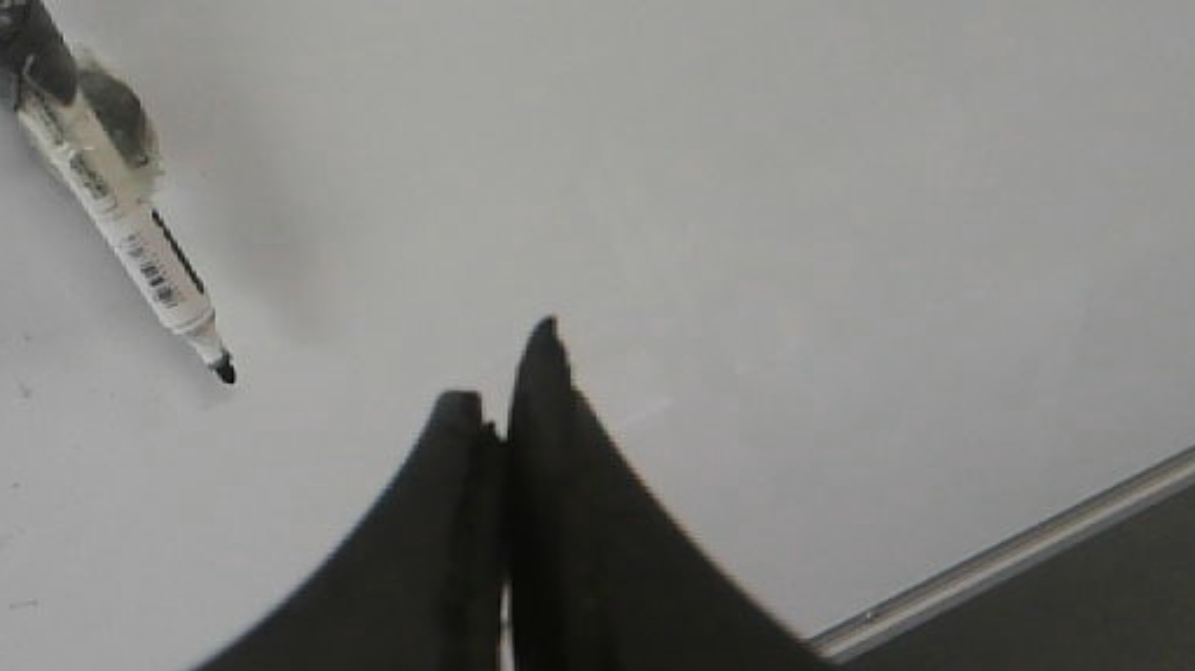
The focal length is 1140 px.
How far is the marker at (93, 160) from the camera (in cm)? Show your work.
Actual size ≈ 2.7 cm
Opposite edges: (64, 181), (146, 122)
Apparent size = √((146 - 64)² + (181 - 122)²) = 101 px
Depth = focal length × actual size / apparent size = 1140 × 2.7 / 101 = 30.5 cm
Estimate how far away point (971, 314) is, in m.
0.422
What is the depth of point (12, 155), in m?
0.311
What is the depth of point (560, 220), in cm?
36.4
